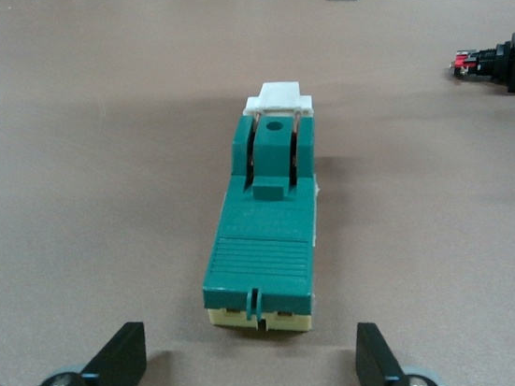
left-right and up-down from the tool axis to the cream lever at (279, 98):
right by 0.6 inches, up by 4.7 inches
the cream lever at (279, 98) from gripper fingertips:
5.2 inches
